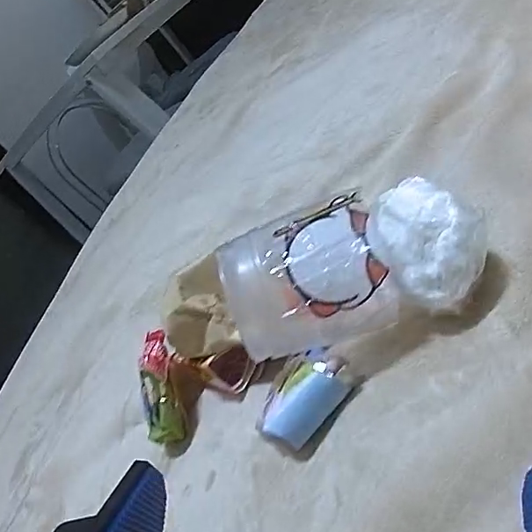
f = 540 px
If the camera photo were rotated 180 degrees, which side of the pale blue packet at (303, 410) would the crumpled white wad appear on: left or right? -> left
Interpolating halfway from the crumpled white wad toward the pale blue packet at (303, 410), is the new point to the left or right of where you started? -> left
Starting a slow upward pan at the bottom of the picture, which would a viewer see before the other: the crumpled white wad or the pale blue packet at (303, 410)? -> the pale blue packet
